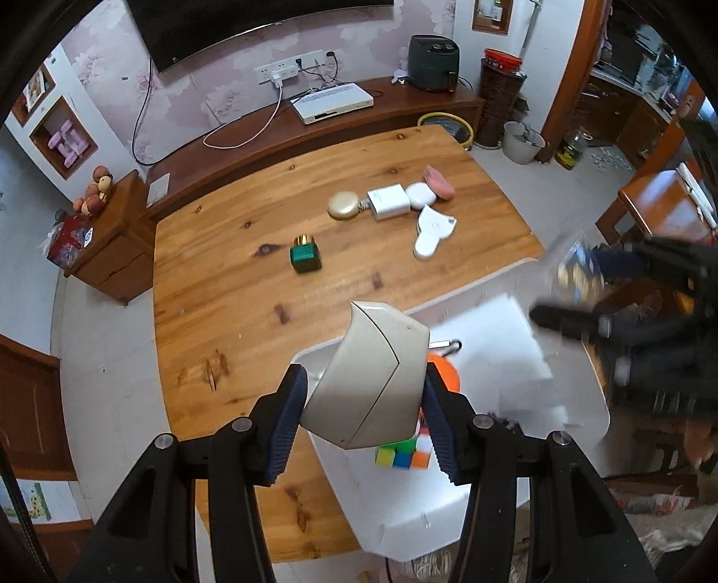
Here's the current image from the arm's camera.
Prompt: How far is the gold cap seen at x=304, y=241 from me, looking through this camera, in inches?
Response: 14.3 in.

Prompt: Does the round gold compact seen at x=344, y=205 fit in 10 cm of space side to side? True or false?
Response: True

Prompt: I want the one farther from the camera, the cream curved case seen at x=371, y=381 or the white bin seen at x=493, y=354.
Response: the white bin

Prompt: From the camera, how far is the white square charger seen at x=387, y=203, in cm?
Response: Its depth is about 38.7 cm.

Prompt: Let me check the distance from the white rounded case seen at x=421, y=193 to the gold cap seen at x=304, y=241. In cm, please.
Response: It's about 19.4 cm.

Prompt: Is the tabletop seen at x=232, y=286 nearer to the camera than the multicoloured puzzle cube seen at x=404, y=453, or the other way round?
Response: That's the multicoloured puzzle cube.

